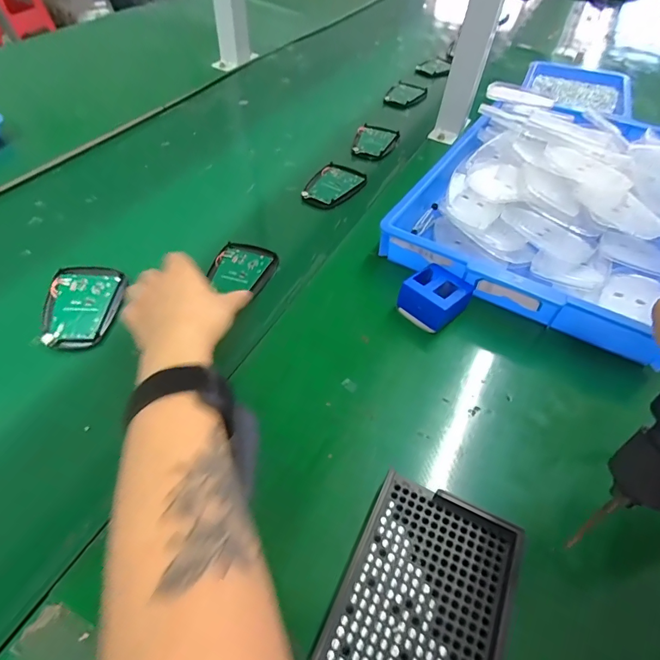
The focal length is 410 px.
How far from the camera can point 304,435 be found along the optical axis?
31.5 centimetres

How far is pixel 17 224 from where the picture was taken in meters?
0.473

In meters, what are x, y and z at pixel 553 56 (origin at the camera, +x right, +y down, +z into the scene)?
(0.518, -0.633, 0.945)

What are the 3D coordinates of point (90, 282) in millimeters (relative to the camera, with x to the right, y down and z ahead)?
(-237, -47, 404)

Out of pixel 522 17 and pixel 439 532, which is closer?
pixel 439 532

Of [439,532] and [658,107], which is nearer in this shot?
[439,532]

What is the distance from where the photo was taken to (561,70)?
31.63 inches

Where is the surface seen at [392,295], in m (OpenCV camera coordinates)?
(0.065, -0.035, 0.421)

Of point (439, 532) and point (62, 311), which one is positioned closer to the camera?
point (439, 532)

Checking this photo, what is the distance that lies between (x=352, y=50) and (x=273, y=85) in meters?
0.197

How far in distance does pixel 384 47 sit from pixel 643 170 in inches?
26.81

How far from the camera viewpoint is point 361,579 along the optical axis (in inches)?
9.66

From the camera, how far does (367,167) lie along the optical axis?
594mm

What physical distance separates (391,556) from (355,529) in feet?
0.126

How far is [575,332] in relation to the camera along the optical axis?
0.383 meters

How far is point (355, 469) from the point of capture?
12.15 inches

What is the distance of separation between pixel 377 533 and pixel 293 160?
1.657 ft

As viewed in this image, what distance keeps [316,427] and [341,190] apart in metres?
0.338

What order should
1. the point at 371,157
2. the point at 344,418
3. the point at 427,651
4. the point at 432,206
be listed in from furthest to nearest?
the point at 371,157 > the point at 432,206 > the point at 344,418 > the point at 427,651

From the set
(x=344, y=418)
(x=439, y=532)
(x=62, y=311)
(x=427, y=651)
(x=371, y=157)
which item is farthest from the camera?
(x=371, y=157)

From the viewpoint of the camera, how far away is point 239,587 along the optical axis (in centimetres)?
14.2

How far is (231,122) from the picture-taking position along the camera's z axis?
25.88 inches

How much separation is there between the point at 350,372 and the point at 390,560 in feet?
0.491
